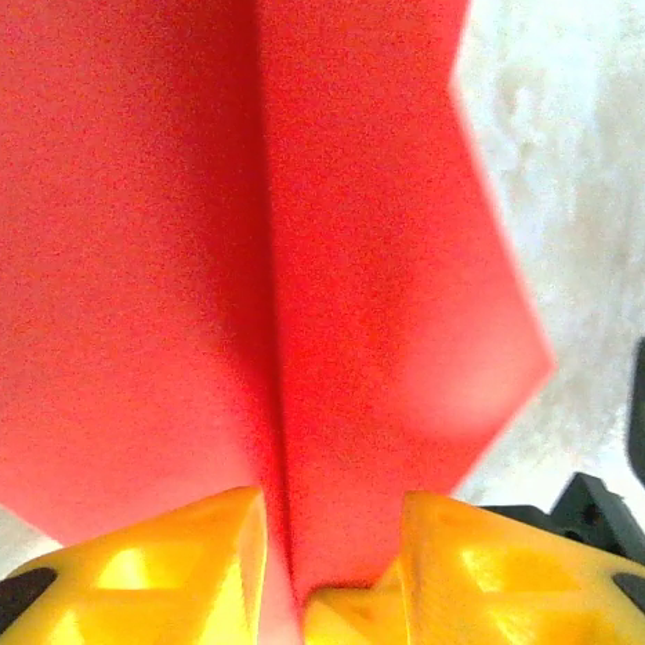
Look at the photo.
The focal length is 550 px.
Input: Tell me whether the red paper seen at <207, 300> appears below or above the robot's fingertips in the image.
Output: Above.
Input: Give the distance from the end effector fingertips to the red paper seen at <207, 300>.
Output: About 45 mm.
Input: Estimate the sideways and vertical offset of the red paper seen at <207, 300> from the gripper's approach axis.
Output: Left by 24 mm, up by 31 mm.
